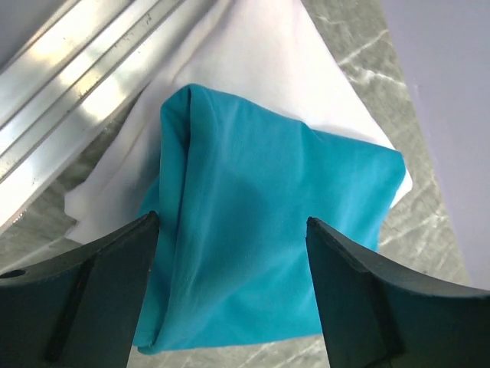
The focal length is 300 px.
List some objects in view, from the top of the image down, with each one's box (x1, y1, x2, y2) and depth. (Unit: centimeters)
1. white cloth: [65, 0, 393, 243]; 20.3 cm
2. silver metal rail: [0, 0, 201, 232]; 16.7 cm
3. teal cloth: [134, 85, 405, 353]; 17.4 cm

